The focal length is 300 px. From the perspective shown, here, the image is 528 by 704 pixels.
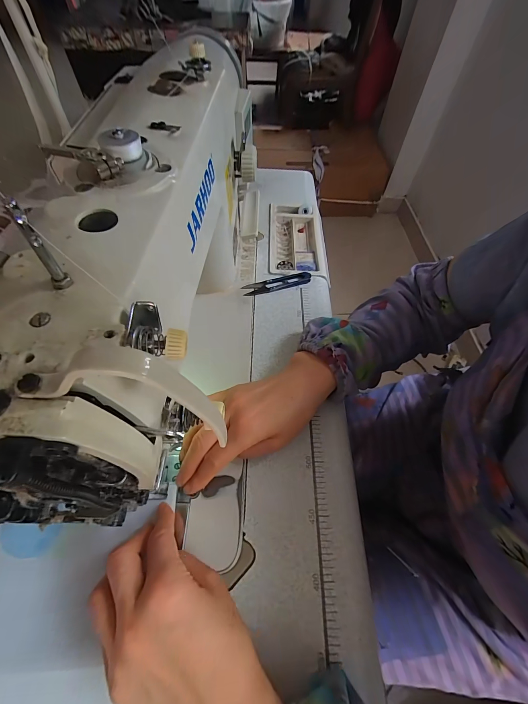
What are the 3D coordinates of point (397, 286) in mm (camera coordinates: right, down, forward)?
(176, -86, 391)

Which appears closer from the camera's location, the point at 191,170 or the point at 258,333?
the point at 191,170

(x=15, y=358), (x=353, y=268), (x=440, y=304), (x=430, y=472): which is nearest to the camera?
(x=15, y=358)

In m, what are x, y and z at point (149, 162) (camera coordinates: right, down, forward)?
(-0.076, -0.125, 0.196)

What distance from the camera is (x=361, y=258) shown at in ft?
6.626

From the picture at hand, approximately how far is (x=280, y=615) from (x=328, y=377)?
209 mm

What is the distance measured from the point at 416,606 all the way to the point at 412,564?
4.5 centimetres

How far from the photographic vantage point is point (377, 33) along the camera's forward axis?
163.0 centimetres

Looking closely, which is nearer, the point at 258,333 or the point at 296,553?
the point at 296,553

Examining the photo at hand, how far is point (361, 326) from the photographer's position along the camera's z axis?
35.5cm

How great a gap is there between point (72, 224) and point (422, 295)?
365mm

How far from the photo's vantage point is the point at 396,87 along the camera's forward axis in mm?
1597

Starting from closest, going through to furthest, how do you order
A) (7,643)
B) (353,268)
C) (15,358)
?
(15,358) < (7,643) < (353,268)

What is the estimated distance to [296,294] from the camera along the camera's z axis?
44.1cm

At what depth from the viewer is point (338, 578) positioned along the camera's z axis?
26.2 centimetres

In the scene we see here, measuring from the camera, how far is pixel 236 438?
0.269 m

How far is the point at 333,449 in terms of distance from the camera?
0.323 m

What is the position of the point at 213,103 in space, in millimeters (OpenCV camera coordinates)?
(-52, -261, 311)

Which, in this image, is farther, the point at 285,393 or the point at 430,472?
the point at 430,472

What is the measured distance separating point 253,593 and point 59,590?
0.157 m

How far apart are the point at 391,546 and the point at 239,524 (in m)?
0.289

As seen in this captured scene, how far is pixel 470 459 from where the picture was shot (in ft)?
0.935

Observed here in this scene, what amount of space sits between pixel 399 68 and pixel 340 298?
49.16 inches
